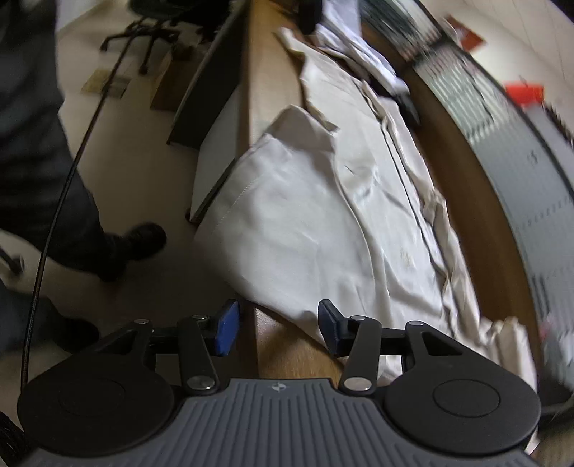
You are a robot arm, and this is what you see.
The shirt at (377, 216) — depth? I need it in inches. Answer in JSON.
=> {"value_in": 12.1}
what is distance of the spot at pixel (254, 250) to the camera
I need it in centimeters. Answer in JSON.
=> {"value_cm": 18.1}
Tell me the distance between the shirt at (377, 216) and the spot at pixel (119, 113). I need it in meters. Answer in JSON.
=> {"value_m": 1.405}
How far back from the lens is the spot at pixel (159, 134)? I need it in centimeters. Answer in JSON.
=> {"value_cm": 120.2}
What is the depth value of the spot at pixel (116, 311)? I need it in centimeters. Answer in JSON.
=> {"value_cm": 80.7}
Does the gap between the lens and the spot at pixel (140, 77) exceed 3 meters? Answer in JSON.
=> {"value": false}
